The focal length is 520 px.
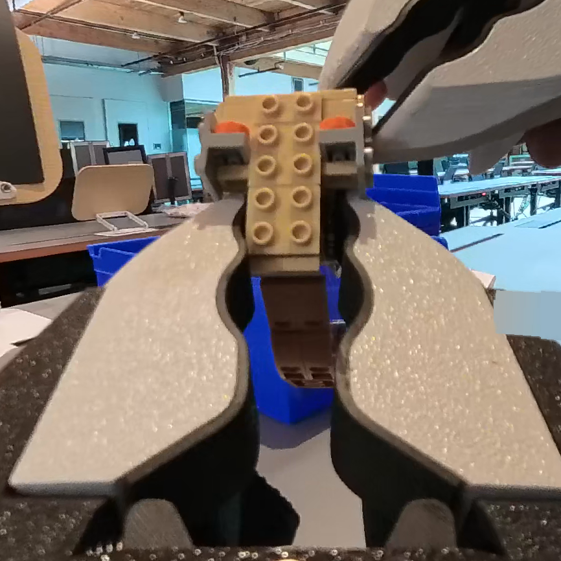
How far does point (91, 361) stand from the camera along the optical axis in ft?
0.264

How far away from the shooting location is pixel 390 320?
8.6 cm

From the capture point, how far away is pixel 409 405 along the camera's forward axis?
7.3cm

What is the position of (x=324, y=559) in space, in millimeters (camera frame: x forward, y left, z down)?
(54, -5, 27)

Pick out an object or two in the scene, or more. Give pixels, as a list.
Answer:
- blue bin (284, 392)

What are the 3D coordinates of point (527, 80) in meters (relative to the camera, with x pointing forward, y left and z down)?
(0.113, -0.056, -0.045)

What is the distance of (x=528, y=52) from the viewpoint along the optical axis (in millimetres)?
115

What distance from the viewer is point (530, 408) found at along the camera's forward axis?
7.2 cm

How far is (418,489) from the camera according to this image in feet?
0.220

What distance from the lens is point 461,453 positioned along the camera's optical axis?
67 millimetres

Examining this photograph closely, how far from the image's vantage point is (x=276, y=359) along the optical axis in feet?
0.447
